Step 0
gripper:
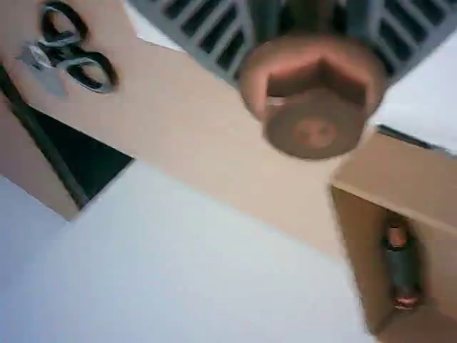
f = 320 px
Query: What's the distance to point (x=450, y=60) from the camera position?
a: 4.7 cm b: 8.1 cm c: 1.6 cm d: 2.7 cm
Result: b
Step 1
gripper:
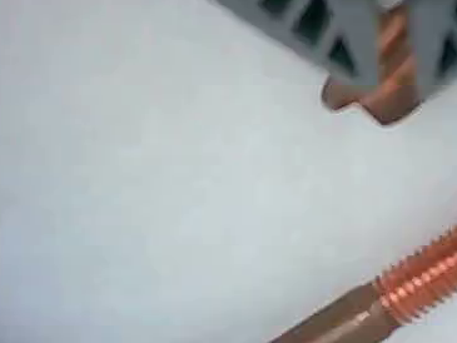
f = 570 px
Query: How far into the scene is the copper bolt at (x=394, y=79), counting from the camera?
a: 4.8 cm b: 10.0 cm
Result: a
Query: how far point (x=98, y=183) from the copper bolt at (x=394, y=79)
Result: 2.8 cm
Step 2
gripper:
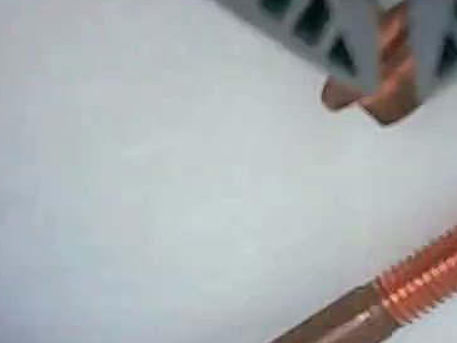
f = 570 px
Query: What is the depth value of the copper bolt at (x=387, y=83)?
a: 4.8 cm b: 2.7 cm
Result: a
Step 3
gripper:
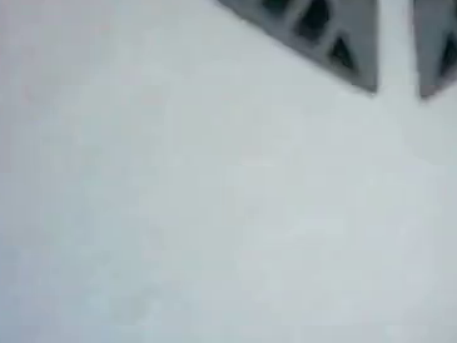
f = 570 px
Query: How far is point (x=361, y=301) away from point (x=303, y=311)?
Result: 0.5 cm
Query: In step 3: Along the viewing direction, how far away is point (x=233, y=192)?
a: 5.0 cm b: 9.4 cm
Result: a
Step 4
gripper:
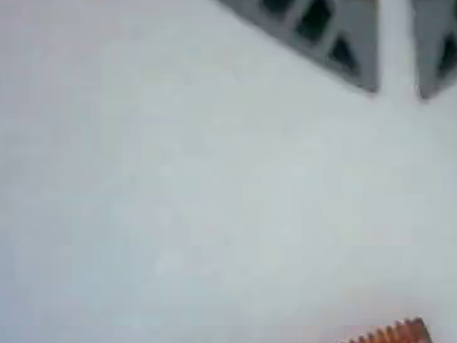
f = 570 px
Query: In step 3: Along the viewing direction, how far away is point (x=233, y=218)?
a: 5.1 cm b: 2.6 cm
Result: a
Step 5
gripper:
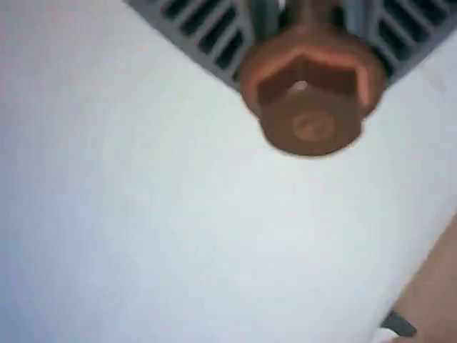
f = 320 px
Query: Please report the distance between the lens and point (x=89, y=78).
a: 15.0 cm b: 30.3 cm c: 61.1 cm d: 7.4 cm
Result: a
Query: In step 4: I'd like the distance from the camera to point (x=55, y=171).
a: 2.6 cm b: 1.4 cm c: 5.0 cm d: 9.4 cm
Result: c
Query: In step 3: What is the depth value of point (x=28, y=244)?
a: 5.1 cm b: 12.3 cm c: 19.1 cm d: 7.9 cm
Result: a
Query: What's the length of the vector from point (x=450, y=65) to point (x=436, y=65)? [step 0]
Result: 0.3 cm
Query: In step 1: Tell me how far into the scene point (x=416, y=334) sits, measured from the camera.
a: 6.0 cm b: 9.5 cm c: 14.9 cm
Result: a
